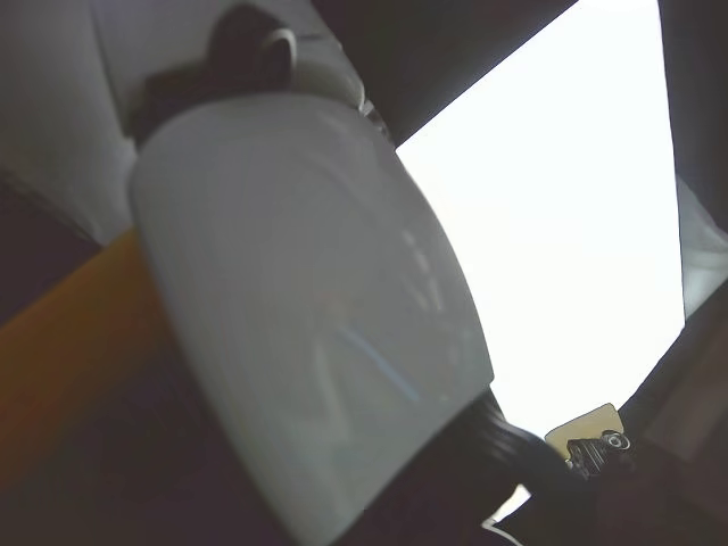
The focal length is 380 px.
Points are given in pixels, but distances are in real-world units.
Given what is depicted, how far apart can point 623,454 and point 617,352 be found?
273mm

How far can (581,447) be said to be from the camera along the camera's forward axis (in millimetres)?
312

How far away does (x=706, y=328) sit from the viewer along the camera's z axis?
1665mm

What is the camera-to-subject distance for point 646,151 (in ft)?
1.41

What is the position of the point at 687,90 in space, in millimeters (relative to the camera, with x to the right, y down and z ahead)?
(362, -252, 429)

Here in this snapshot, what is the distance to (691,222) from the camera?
54.0 cm

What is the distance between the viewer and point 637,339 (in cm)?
54.5

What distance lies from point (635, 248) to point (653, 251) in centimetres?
5.9

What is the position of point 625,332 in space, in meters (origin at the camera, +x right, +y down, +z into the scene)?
(0.345, 0.038, 0.519)

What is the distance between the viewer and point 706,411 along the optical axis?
154.3 cm

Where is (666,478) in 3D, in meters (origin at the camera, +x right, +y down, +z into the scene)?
(1.183, 0.709, 1.506)

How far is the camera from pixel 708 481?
57.49 inches

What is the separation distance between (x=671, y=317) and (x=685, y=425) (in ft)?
4.41

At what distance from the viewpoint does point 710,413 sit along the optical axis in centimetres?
153.7

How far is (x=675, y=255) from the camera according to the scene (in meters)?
0.54

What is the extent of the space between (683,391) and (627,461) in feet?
5.72
